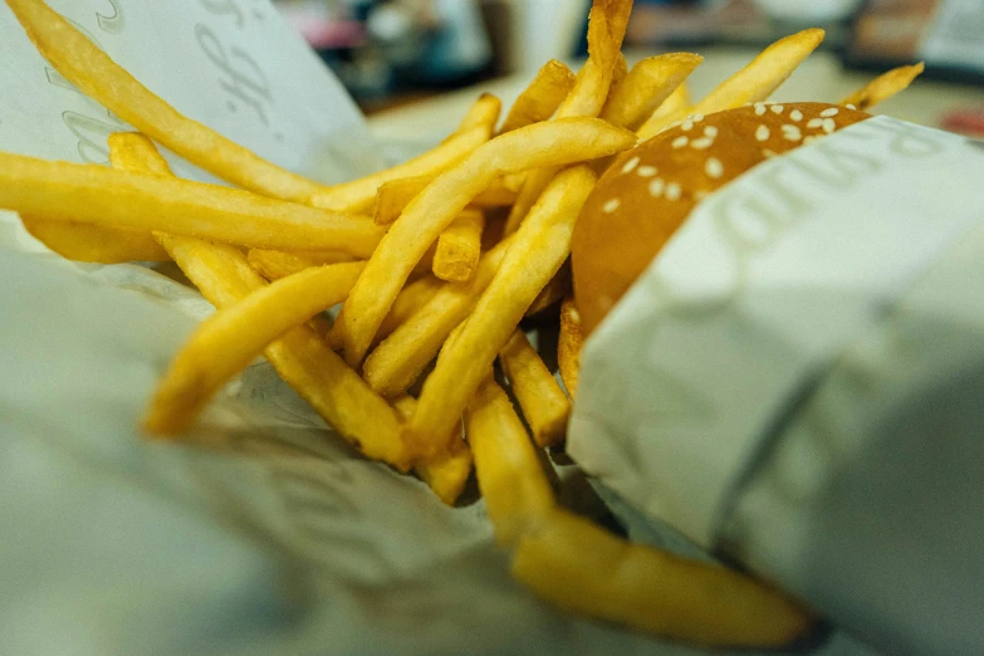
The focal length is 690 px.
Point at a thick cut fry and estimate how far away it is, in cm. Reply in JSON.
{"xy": [288, 349], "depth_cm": 14.9}
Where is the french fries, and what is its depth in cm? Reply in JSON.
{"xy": [453, 201], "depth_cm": 15.3}
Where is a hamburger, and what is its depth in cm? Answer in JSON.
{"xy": [679, 189], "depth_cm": 14.4}
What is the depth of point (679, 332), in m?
0.12
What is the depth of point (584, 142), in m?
0.16
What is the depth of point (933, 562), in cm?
11.5
